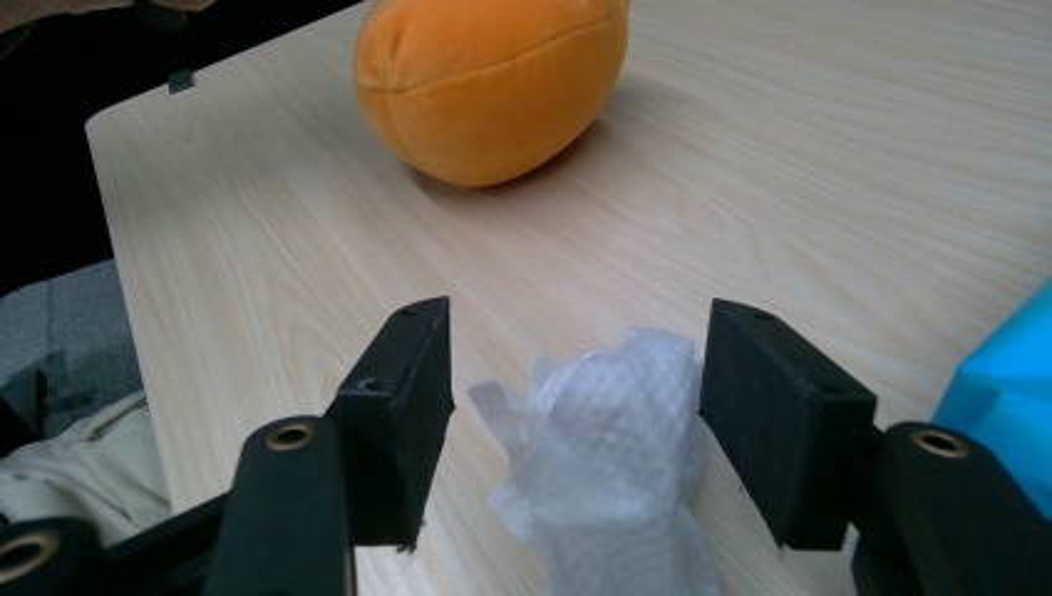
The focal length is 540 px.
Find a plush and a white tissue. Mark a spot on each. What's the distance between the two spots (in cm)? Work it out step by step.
Plush: pixel (487, 73), depth ~ 22.8 cm
White tissue: pixel (601, 440), depth ~ 10.7 cm
Offset in the image plane ~ 12.7 cm
Depth offset = 22.8 - 10.7 = 12.1 cm
Straight-line distance = sqrt(offset in the image plane**2 + depth offset**2) = sqrt(12.7**2 + 12.1**2) = 17.5 cm
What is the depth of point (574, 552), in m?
0.114
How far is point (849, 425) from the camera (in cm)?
6.9
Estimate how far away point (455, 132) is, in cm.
24.0
